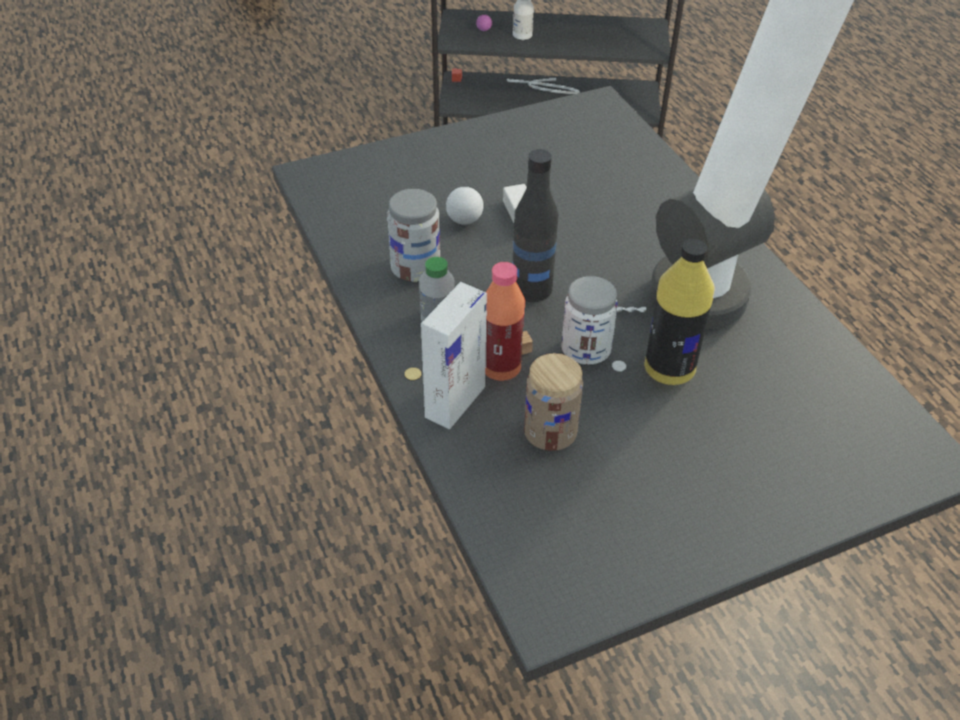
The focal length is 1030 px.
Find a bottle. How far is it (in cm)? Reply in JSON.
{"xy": [536, 231], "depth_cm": 139.1}
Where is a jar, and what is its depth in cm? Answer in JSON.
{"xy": [589, 320], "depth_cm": 133.4}
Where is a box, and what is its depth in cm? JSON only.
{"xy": [454, 354], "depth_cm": 123.6}
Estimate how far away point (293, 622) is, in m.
2.089
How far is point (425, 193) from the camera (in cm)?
146.1
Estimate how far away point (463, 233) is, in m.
1.591
